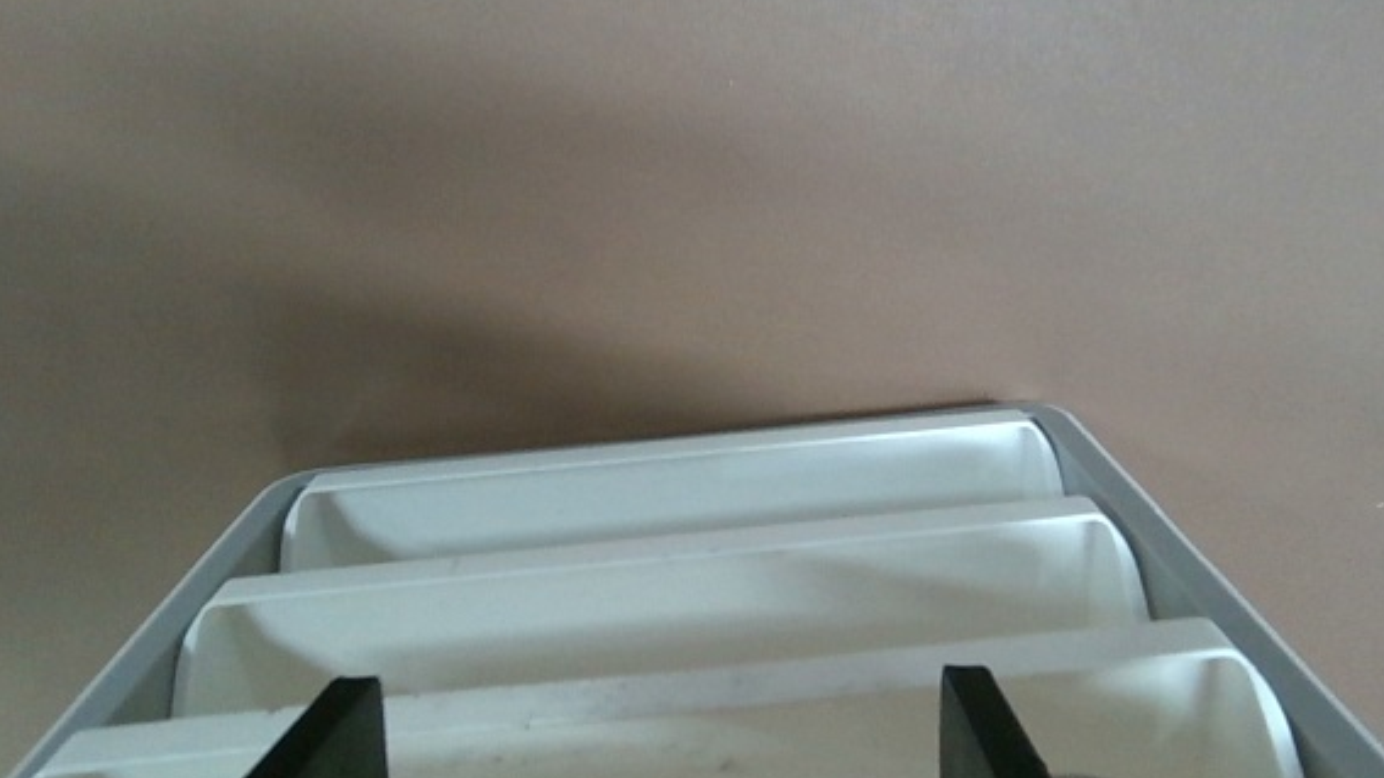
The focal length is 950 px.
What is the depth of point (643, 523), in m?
0.33
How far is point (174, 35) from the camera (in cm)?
28.7
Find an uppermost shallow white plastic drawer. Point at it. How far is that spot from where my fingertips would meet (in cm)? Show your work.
Where the fingertips would meet: pixel (668, 692), depth: about 16.4 cm
Uppermost shallow white plastic drawer: pixel (550, 496), depth: about 32.8 cm
Ahead = object depth - fingertip depth = 32.8 - 16.4 = 16.4 cm
Right of the fingertips: about -5.1 cm
Down from the fingertips: about -0.6 cm
Distance = sqrt(ahead^2 + right^2 + down^2) = sqrt(16.4^2 + (-5.1)^2 + (-0.6)^2) = 17.2 cm
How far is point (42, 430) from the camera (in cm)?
33.1
